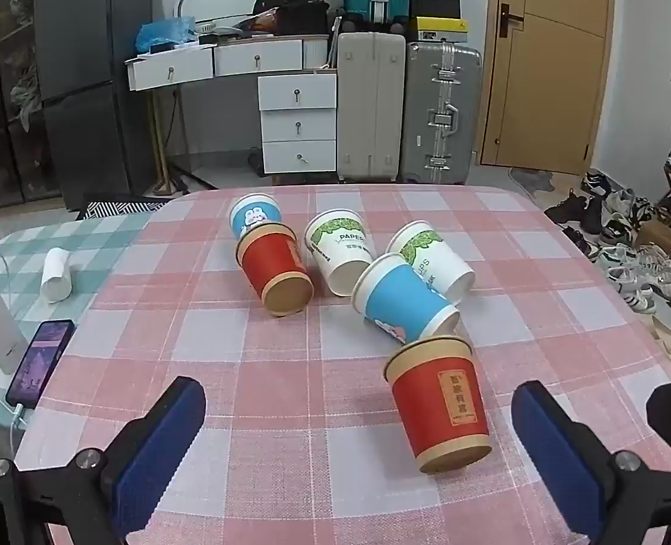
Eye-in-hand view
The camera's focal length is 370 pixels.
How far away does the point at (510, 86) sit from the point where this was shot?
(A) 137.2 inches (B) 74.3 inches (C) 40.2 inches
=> (B)
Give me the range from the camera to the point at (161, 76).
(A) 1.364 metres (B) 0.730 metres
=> (A)
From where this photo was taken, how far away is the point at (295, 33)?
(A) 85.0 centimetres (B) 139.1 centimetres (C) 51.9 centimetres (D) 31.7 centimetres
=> (B)
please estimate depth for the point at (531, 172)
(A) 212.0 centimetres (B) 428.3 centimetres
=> (A)
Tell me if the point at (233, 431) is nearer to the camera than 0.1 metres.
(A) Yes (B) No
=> (B)
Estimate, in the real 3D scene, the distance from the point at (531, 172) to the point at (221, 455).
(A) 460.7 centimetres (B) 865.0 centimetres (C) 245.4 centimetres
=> (C)
